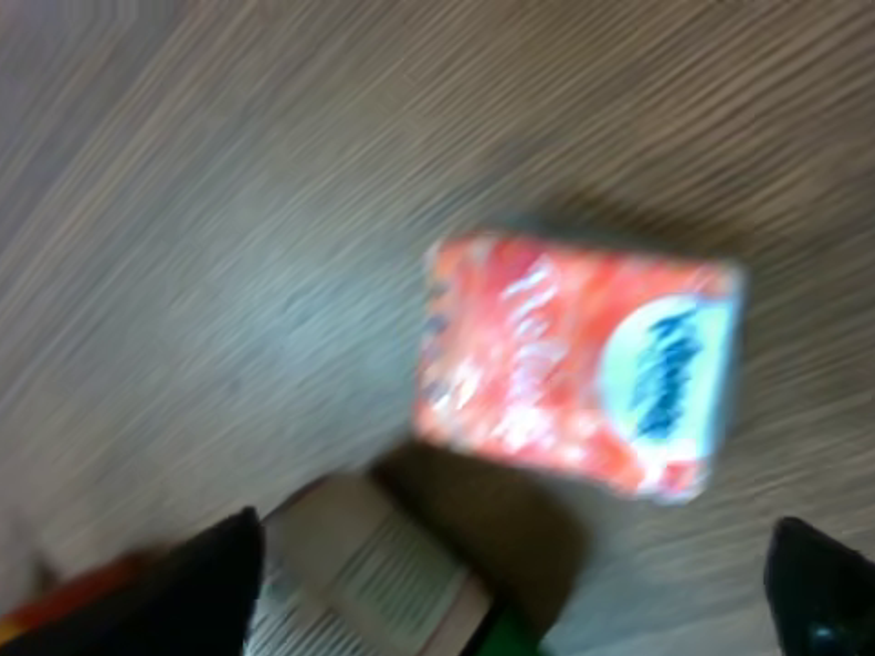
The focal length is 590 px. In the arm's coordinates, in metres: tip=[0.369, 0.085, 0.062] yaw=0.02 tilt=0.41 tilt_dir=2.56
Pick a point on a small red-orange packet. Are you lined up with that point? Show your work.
Small red-orange packet: at (574, 382)
Where the gripper would land: (582, 440)
Gap right in the picture ≈ -0.003 m
Gap up in the picture ≈ 0.014 m
Picture right, in the arm's axes = (cos(yaw), sin(yaw)) = (cos(0.02), sin(0.02)) = (1.000, 0.020)
Picture up, in the arm's axes = (-sin(yaw), cos(yaw)) = (-0.020, 1.000)
Move = gap right * picture right + gap up * picture up = -0.003 * (1.000, 0.020) + 0.014 * (-0.020, 1.000) = (-0.003, 0.014) m
Target = tip + move = (0.369, 0.085) + (-0.003, 0.014) = (0.366, 0.099) m
Distance to move = sqrt((-0.003)^2 + 0.014^2) = 0.014 m
Lined up (within 0.02 m)? 0.014 < 0.02, so yes
